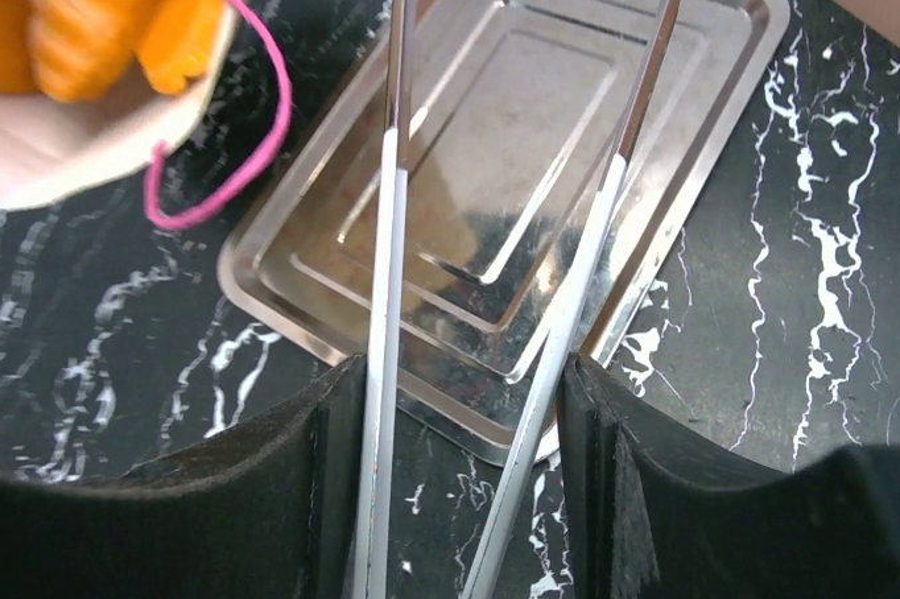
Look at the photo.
The fingertips would come level with the metal tray at (x=531, y=44) after a forward move of 30.6 cm.
The lateral shift required before the jaws line up with the metal tray at (x=531, y=44) is 3.7 cm to the right.
